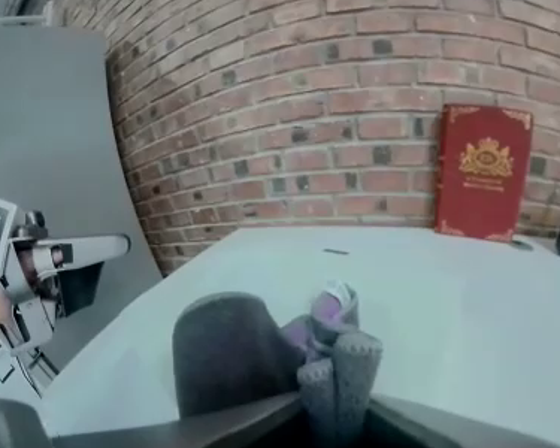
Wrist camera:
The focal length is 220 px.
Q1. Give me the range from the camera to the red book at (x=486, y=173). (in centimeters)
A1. Measured from the camera, the red book at (x=486, y=173) is 33.6 centimeters away.

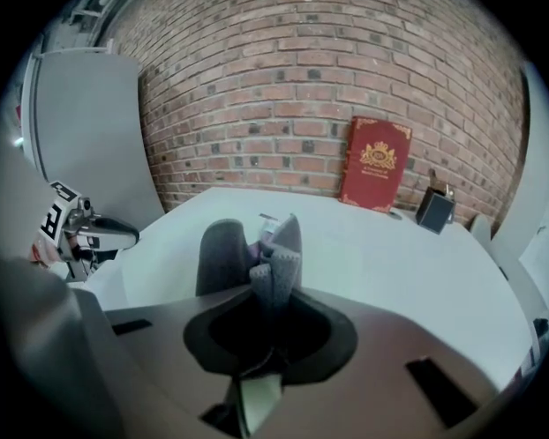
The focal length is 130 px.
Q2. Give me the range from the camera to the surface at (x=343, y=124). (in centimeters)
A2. Measured from the camera, the surface at (x=343, y=124) is 33.6 centimeters away.

